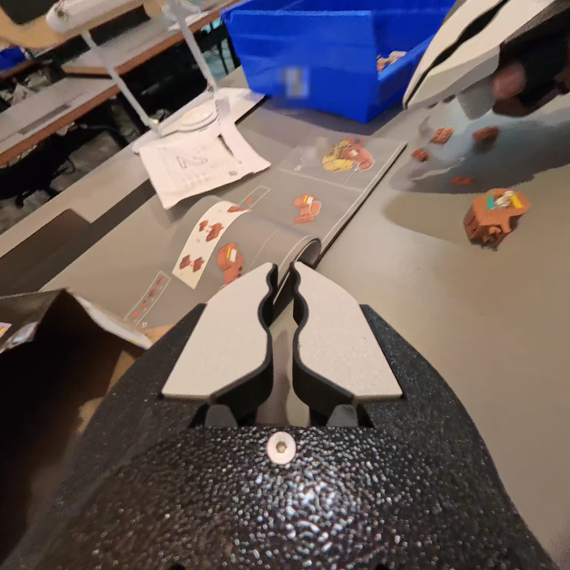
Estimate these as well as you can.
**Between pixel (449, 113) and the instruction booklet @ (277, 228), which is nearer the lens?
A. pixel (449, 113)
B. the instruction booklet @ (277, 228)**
B.

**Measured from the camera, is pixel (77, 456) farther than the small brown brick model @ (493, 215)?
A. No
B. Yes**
A.

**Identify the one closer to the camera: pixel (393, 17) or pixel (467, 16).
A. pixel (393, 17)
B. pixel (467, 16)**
B.

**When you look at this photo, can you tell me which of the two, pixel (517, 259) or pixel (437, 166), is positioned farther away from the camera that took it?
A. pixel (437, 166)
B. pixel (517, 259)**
A.

